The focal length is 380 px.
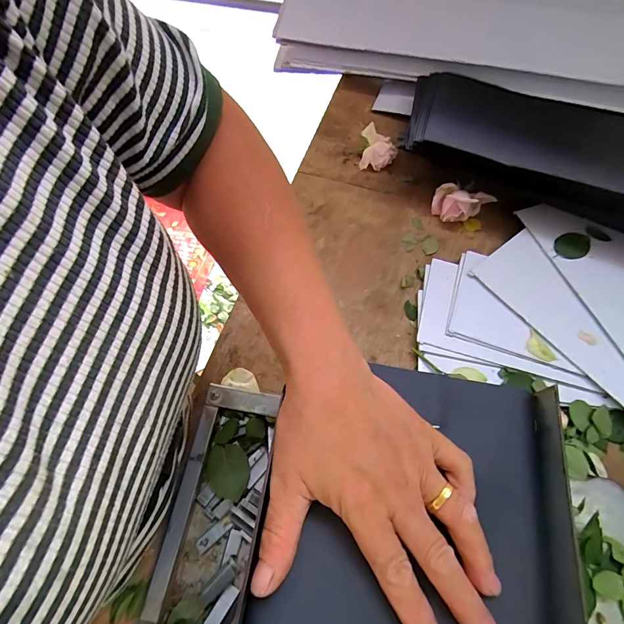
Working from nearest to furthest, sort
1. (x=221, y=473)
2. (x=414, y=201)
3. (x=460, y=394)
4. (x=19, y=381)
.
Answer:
(x=19, y=381) < (x=460, y=394) < (x=221, y=473) < (x=414, y=201)

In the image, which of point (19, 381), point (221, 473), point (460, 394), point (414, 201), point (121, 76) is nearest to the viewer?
point (19, 381)

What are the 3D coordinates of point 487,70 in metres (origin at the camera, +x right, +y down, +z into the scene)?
(0.271, -0.372, 0.578)

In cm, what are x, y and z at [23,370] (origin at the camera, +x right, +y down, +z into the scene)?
(-11.0, 2.2, 14.3)

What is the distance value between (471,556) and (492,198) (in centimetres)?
44.3

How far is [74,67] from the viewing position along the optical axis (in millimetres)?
177

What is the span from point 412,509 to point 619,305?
0.396m

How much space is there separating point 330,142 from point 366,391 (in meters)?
0.498

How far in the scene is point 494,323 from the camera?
0.433 meters

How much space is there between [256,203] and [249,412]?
0.721 feet

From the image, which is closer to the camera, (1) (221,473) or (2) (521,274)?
(1) (221,473)

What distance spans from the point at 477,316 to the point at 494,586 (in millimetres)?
291

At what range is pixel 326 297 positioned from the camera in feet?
0.752

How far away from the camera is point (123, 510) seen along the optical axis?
0.585 feet

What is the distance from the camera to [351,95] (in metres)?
0.649

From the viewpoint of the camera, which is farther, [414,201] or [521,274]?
[414,201]

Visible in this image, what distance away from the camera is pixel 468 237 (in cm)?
50.7

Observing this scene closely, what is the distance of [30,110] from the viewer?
0.484 ft

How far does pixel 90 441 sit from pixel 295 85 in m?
0.959

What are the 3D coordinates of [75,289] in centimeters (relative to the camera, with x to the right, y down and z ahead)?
(-10.2, -1.0, 16.1)

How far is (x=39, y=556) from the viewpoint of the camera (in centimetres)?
14.0

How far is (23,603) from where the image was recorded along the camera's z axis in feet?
0.442

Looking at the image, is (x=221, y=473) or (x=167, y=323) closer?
(x=167, y=323)
